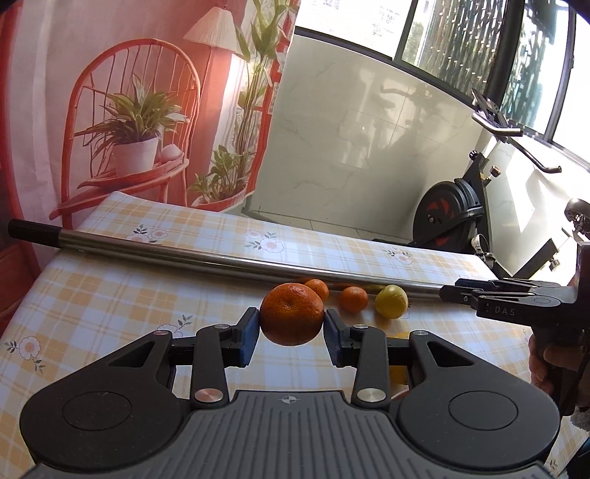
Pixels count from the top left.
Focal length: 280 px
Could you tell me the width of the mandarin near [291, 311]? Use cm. About 3.1 cm.
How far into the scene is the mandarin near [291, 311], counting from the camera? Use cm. 12.6 cm, roughly.
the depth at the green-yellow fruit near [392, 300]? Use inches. Close to 13.6 in.
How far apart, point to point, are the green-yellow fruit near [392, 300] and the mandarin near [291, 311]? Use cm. It comes to 26.2 cm.
